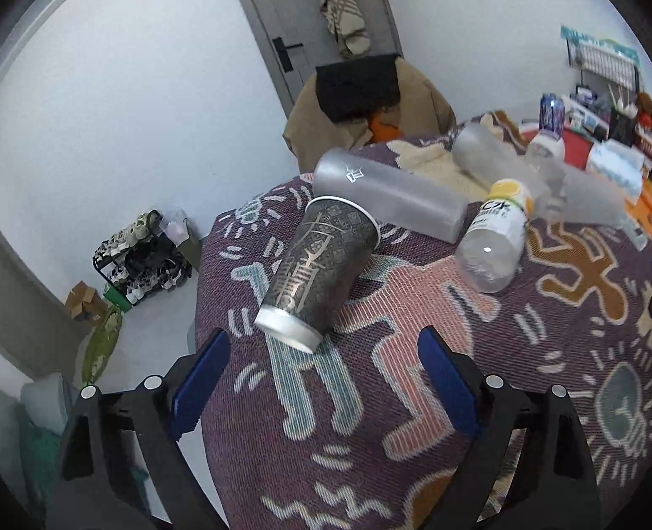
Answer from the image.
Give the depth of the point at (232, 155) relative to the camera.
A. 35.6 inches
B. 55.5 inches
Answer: B
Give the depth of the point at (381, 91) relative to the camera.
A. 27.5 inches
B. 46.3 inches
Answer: A
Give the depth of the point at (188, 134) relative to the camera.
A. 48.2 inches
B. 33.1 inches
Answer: A
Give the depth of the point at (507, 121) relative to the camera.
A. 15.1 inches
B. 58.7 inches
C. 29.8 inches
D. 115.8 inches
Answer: A
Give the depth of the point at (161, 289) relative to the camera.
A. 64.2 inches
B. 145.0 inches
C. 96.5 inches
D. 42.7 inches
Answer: A
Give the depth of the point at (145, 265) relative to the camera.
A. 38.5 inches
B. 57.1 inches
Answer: B
